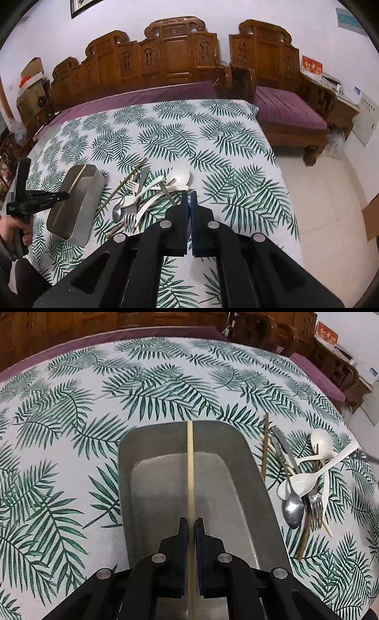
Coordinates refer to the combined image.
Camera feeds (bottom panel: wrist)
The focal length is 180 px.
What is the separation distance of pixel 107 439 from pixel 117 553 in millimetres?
143

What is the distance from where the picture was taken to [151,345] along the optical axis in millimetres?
390

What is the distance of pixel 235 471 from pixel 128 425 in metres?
0.153

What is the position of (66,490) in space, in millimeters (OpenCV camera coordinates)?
(-146, 27, 172)

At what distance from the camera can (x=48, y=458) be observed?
18.9 centimetres

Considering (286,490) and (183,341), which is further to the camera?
(183,341)

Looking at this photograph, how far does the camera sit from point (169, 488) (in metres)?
0.189

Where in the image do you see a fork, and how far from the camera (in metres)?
(315, 508), 0.189 metres

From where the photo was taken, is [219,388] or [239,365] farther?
[239,365]

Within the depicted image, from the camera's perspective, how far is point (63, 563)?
13.0 cm

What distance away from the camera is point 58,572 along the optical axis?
12.3 cm

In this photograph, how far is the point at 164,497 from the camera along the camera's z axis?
0.602ft

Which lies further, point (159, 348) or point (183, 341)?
point (183, 341)

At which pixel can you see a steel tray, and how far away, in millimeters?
(146, 445), 182 millimeters

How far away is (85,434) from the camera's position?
8.48 inches

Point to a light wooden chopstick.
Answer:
(189,467)

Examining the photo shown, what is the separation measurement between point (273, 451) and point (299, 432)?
0.324 feet

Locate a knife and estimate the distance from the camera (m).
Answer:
[283, 445], 0.252 m

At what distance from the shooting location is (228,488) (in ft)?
0.660

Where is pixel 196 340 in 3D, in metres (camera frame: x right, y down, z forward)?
(0.021, -0.385, 0.445)

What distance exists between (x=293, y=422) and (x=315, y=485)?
13.3 centimetres
